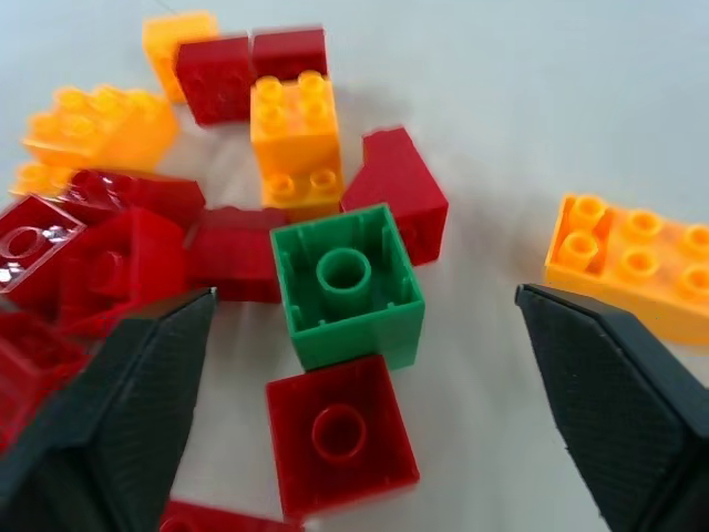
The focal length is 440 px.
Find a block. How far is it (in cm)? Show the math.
Pixel: (352, 298)
Edge pixels: (334, 217), (365, 354)
Span in pixels = √((365 − 334)² + (354 − 217)²) = 140 px
True span ≈ 3.7 cm
Distance from the camera = focal length × true span ÷ span in pixels = 440 × 3.7 ÷ 140 = 11.6 cm
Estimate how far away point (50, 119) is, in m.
0.17
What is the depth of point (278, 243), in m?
0.12
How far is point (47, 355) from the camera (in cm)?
11.3
